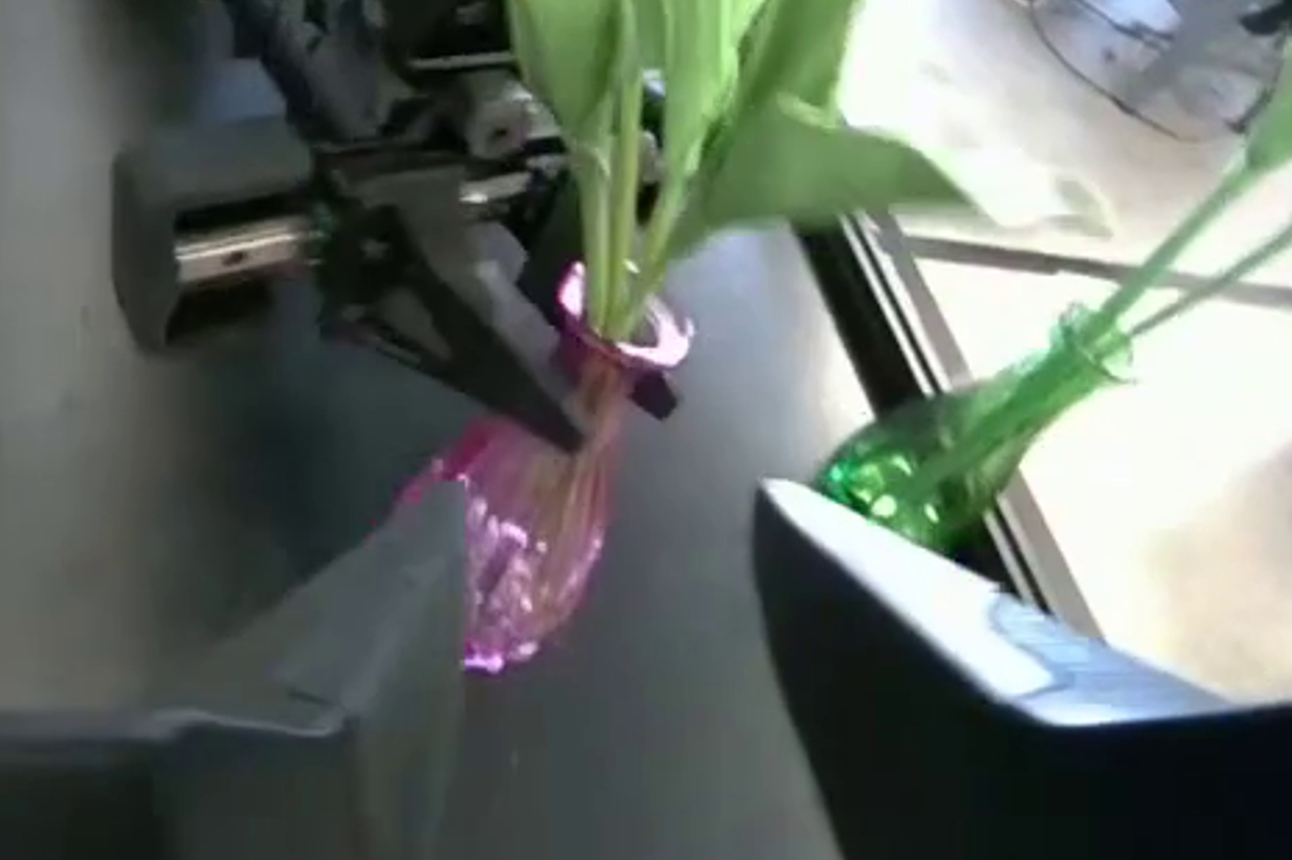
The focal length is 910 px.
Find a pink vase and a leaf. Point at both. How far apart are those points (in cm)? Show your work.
Pink vase: at (538, 488), depth: about 24.3 cm
Leaf: at (811, 171), depth: about 17.3 cm
Gap across the image: about 8.8 cm
Depth gap = 24.3 - 17.3 = 7.0 cm
Straight-line distance = sqrt(gap across the image^2 + depth gap^2) = sqrt(8.8^2 + 7.0^2) = 11.2 cm
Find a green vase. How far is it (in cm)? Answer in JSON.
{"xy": [923, 468], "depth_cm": 36.4}
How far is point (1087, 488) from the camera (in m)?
1.745
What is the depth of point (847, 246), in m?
0.486
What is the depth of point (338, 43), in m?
0.246
